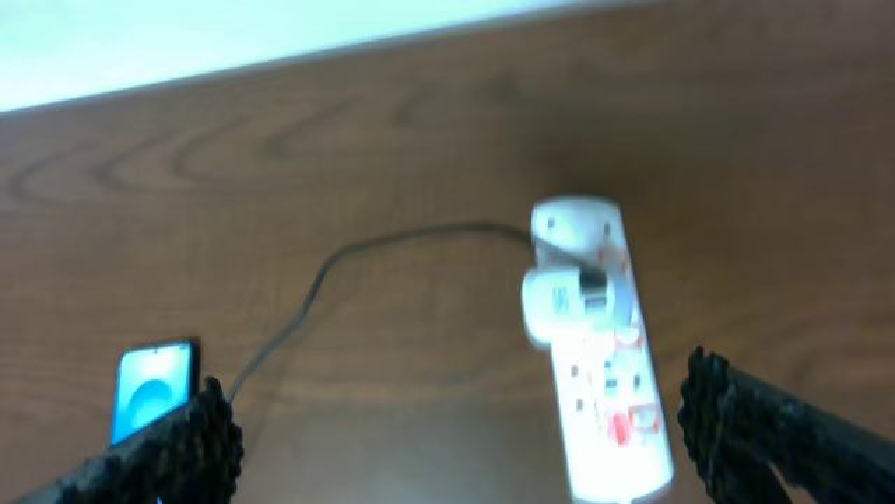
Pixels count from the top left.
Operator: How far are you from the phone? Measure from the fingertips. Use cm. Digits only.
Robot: 38.7
